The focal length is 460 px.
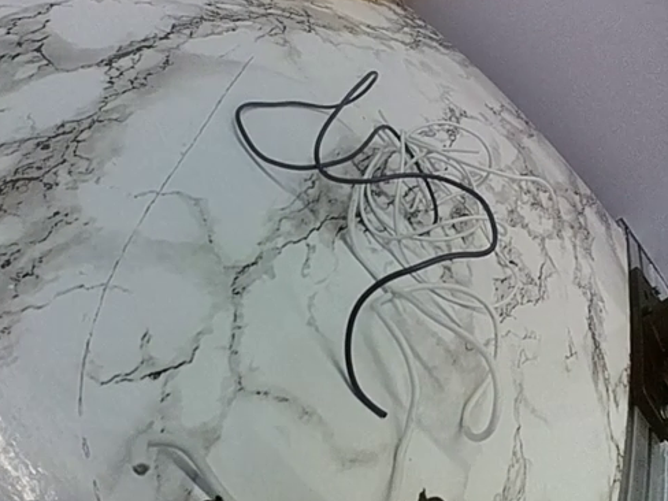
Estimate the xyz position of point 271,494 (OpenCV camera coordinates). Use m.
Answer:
(-0.015, 0.061, 0.104)

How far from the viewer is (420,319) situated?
0.172m

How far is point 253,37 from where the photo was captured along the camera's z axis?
0.758 ft

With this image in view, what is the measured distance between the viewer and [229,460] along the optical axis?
104 millimetres

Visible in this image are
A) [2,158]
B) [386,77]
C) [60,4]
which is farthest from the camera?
[386,77]

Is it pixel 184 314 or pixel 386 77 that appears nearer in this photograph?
pixel 184 314

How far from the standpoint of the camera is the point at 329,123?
0.216m

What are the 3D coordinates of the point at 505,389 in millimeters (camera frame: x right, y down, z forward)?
(72, 57, 178)

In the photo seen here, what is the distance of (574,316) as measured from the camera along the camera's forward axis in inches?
9.99

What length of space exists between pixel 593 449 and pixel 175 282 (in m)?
0.207

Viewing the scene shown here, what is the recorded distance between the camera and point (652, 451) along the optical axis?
0.233 m

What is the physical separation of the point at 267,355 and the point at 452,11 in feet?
1.674

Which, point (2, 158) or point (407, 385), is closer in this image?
point (2, 158)

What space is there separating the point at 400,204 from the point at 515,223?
0.343 feet

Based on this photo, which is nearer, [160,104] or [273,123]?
[160,104]

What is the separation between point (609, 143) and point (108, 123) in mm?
521

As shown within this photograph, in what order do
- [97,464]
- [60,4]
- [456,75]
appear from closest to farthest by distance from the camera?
[97,464] < [60,4] < [456,75]

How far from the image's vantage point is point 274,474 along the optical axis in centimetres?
10.7

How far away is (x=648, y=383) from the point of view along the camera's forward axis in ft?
0.858

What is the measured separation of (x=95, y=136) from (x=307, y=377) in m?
0.104

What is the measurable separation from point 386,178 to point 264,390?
12.5 cm

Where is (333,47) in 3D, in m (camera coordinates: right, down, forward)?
(0.000, -0.131, 0.278)

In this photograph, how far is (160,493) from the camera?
3.54 inches
